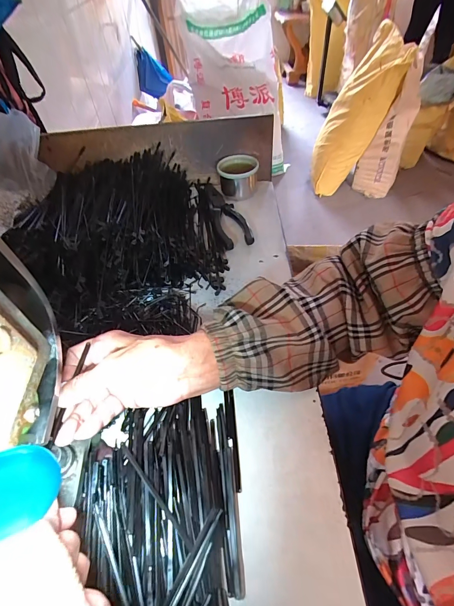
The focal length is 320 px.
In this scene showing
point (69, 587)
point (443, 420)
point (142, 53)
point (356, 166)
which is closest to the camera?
point (69, 587)

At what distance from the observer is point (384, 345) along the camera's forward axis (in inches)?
11.91

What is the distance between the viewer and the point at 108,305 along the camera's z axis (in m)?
0.383

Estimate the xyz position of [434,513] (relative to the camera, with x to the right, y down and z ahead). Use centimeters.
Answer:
(17.2, 17.4, 26.2)

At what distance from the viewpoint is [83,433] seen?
10.00 inches

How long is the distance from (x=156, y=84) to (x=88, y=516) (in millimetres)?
2634

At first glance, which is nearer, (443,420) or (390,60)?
(443,420)

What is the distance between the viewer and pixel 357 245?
1.030 feet

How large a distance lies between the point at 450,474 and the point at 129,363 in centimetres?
27.1

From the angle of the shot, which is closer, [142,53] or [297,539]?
[297,539]

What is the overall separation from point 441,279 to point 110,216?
405mm

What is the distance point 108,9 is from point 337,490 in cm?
254.5

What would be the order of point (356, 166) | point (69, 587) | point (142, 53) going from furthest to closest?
point (142, 53)
point (356, 166)
point (69, 587)

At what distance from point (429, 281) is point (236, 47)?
2.127 metres

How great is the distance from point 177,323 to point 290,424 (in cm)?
17.1

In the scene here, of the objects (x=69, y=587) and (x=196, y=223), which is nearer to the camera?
(x=69, y=587)

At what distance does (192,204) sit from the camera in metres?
0.549

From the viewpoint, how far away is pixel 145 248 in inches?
16.96

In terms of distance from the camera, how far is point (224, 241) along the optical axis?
0.470m

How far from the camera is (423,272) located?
0.269 m

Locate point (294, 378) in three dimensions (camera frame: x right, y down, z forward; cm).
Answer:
(6.4, 7.2, 30.1)

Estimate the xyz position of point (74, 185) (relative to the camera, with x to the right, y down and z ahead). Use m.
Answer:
(-0.246, -0.189, 0.509)

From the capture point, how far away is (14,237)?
43.5cm
